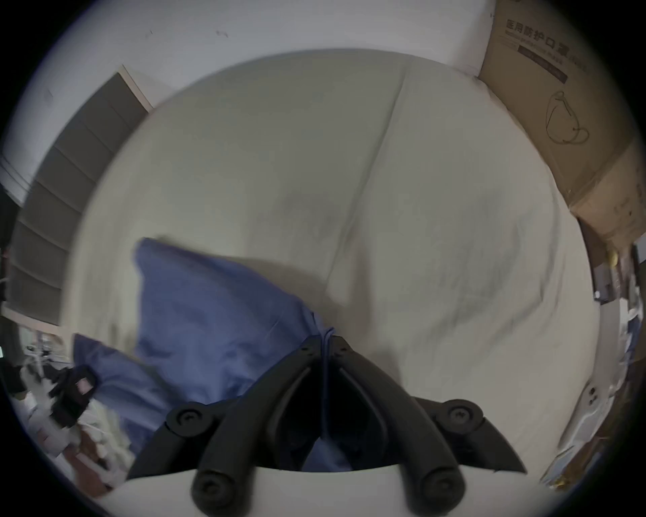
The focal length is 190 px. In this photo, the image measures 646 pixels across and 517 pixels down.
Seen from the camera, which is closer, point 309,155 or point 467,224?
point 467,224

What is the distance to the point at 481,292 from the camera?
12.3cm

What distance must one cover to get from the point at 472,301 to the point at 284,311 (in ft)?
0.491

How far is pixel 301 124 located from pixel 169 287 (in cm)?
23.8

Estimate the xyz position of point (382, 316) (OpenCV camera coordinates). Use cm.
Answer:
(4.2, 4.1, 12.9)

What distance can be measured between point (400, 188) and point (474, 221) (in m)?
0.080

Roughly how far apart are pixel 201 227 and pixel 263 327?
12.4 centimetres

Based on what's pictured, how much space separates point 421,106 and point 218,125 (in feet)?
1.071

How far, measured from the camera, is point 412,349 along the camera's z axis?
4.68 inches

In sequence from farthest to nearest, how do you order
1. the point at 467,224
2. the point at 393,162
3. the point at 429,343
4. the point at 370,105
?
the point at 370,105 → the point at 393,162 → the point at 467,224 → the point at 429,343

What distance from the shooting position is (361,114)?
0.201m

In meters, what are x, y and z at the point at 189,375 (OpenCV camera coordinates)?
(-0.124, 0.108, 0.127)

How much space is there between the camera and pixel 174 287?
0.464 ft

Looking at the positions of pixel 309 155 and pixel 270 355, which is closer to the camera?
pixel 270 355

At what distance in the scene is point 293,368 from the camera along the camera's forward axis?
0.244 ft

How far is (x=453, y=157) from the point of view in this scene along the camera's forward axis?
0.168 meters

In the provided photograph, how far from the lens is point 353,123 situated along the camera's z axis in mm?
195

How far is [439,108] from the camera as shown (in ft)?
0.675

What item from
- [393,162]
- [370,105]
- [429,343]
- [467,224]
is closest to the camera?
[429,343]

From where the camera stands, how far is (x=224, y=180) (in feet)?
0.613

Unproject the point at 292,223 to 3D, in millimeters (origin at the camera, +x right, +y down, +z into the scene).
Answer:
(-25, -29, 158)

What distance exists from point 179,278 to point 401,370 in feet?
0.655

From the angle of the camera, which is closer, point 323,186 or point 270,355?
point 270,355
